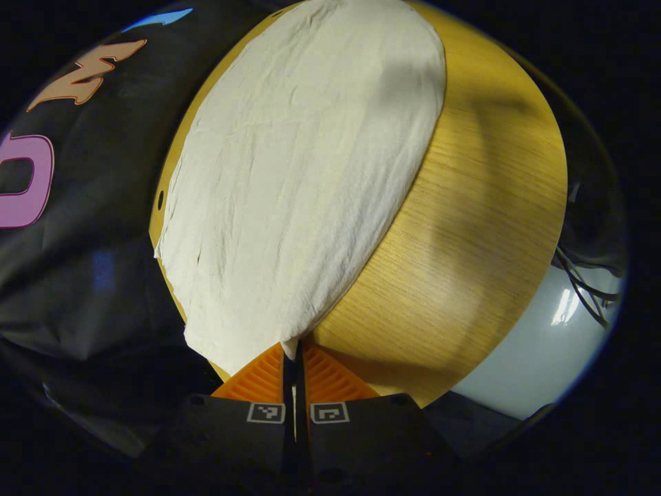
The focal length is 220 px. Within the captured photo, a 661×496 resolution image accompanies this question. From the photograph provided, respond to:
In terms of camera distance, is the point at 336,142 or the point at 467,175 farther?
the point at 336,142

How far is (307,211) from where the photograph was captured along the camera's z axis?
133 millimetres

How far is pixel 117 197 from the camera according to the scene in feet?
1.23

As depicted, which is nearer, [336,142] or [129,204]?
[336,142]

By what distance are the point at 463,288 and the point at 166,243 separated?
18.20 inches

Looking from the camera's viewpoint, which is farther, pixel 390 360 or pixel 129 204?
pixel 129 204

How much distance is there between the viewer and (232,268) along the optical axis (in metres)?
0.18

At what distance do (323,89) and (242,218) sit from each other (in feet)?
0.45

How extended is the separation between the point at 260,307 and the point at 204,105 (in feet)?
1.47

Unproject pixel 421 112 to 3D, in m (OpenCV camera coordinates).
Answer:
(0.052, -0.082, 0.091)

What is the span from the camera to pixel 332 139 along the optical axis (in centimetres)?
12.3

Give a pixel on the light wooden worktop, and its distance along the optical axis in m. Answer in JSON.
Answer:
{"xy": [476, 228], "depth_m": 0.084}

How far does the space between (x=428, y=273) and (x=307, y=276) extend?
0.226ft

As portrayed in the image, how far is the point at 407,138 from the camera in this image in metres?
0.10

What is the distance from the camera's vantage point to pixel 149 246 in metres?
0.52

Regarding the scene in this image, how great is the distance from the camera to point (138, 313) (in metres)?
0.46

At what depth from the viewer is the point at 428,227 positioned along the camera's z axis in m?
0.10

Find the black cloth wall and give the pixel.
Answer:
[83,275]

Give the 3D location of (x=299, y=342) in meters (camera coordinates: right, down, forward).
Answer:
(-0.018, 0.070, 0.129)

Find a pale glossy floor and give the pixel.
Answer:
(538, 345)
